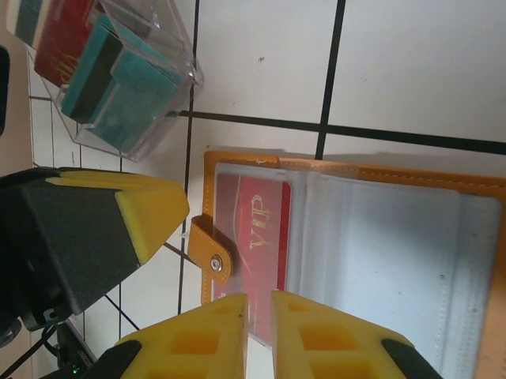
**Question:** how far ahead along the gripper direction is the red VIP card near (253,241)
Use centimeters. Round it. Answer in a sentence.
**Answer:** Depth-wise, along the approach, the red VIP card near (253,241) lies in front of the fingers by 7 cm.

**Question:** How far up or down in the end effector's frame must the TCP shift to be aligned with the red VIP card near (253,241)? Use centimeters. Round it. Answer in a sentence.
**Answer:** The TCP, moving up or down in gripper coordinates to center on the red VIP card near (253,241), needs to go 2 cm down.

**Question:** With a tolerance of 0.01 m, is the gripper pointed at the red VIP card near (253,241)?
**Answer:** no

